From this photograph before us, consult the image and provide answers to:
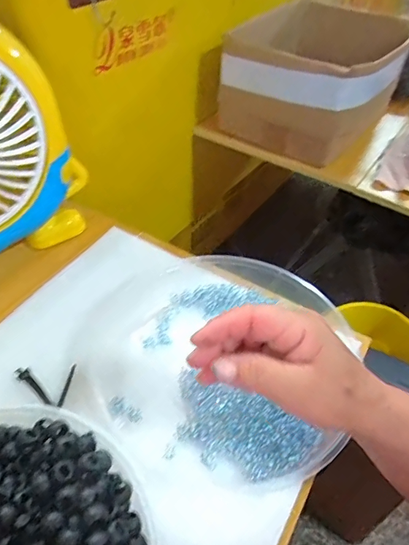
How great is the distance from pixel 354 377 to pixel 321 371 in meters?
0.026

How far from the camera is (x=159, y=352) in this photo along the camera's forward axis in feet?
1.356

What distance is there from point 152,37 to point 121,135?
26.4cm

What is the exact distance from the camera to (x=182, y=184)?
0.911 metres

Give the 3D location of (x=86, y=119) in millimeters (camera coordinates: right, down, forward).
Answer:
(-228, -294, 830)

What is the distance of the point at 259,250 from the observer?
3.929 feet

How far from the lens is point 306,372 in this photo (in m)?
0.248

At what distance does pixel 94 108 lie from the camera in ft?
2.695

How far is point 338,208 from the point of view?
100.9 centimetres

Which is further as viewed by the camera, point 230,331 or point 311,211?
point 311,211

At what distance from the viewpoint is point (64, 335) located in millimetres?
433

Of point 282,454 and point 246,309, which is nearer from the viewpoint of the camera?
point 246,309

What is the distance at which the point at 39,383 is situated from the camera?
1.264ft

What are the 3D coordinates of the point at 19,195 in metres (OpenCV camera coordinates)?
(-0.204, -0.085, 0.479)

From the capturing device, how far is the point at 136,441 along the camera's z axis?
34.7cm

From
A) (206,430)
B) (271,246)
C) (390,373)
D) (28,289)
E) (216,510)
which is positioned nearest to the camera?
(216,510)

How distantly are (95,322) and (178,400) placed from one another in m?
0.128

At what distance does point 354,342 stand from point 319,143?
361 mm

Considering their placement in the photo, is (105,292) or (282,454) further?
(105,292)

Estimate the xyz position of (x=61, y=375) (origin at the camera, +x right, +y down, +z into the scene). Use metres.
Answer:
(-0.130, 0.094, 0.395)

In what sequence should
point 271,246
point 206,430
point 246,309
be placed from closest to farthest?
point 246,309, point 206,430, point 271,246

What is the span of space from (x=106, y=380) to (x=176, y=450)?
0.298 ft

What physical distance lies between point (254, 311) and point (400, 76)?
0.767 m
